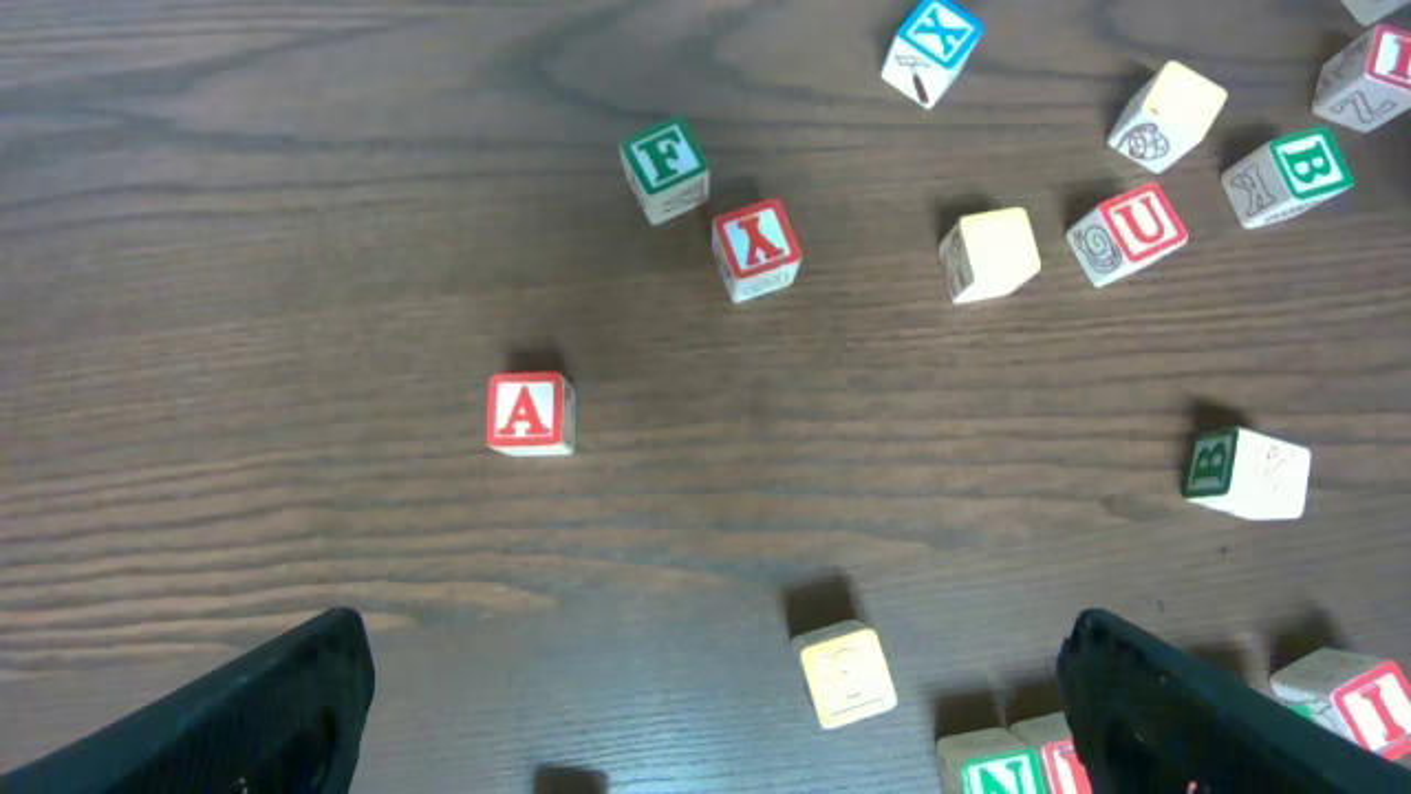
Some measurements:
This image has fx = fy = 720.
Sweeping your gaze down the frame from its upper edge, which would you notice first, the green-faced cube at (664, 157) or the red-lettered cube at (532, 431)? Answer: the green-faced cube
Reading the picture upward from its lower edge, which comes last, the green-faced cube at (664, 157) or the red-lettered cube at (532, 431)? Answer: the green-faced cube
